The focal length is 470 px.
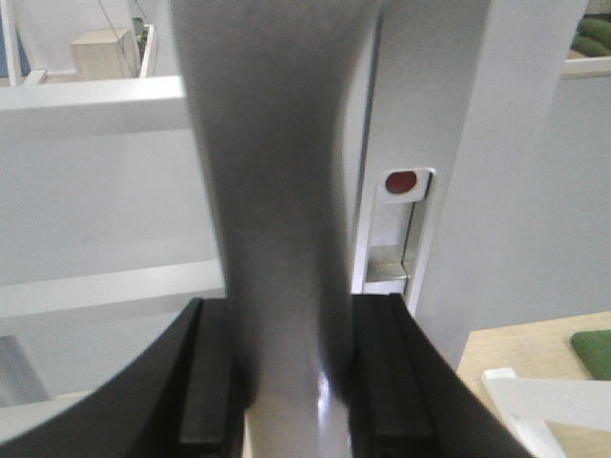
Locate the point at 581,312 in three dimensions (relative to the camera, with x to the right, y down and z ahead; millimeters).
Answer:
(790, 285, 1310)

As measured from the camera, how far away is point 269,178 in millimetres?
69

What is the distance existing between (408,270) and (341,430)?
167mm

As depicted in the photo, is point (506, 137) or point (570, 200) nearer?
point (506, 137)

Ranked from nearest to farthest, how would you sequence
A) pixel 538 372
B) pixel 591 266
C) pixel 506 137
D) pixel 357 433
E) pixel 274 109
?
pixel 274 109
pixel 357 433
pixel 506 137
pixel 538 372
pixel 591 266

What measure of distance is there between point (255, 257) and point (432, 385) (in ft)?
0.123

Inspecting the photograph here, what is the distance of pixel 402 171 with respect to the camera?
23.3cm

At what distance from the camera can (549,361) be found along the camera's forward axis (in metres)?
1.149

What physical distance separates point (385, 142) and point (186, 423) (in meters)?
0.179

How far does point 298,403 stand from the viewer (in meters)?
0.096

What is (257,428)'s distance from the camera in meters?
0.106

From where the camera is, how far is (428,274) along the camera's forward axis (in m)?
0.258

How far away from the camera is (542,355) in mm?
1155

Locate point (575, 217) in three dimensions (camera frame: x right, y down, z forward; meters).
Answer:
(0.962, 0.027, 1.631)

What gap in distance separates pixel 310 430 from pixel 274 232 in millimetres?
52

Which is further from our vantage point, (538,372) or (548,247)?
(548,247)

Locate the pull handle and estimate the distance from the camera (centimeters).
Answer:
[277,191], 7.0 centimeters

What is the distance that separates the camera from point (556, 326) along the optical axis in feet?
4.122
